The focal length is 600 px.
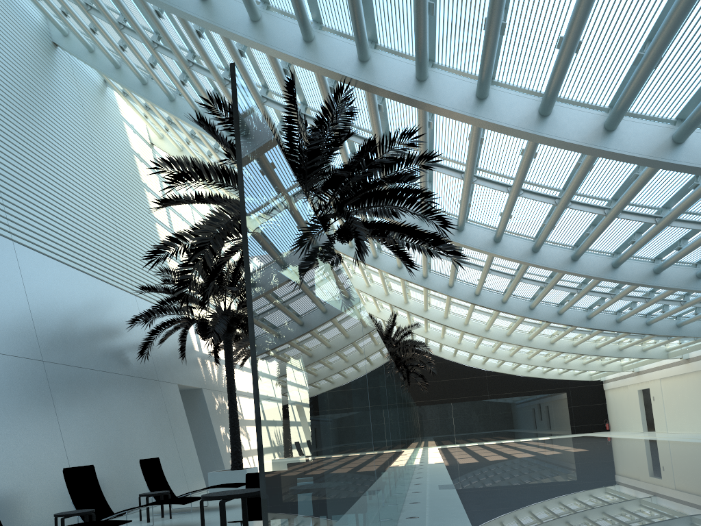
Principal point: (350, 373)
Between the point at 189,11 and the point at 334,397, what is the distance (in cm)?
886

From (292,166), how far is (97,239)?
839 centimetres

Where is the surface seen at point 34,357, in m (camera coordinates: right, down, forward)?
(-5.99, -0.32, 11.31)

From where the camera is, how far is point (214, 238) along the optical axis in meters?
9.11

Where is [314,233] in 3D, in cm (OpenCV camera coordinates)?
(-21, -83, 354)

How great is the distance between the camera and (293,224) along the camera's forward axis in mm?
2915

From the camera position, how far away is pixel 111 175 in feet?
59.0

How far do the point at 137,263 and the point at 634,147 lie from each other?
13836mm

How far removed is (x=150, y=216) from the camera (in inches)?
795

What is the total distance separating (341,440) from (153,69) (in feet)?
47.9

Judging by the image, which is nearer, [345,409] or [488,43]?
[345,409]

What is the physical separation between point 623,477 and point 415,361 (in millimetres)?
27962

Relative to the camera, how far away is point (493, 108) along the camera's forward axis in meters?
8.89

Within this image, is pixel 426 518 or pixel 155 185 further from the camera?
pixel 155 185

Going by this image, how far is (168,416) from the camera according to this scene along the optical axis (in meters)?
16.4

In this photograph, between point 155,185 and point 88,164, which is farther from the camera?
point 155,185

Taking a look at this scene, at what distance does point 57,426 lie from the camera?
11321 mm

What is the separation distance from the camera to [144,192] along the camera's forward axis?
66.9 ft

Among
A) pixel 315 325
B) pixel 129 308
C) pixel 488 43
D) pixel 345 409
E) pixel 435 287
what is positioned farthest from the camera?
pixel 435 287

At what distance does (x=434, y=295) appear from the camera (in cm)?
2413

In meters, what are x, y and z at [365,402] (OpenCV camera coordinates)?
(0.14, 0.26, 5.52)

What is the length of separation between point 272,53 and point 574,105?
4783 mm

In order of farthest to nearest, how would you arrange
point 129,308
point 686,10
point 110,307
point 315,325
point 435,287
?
point 435,287
point 129,308
point 110,307
point 686,10
point 315,325
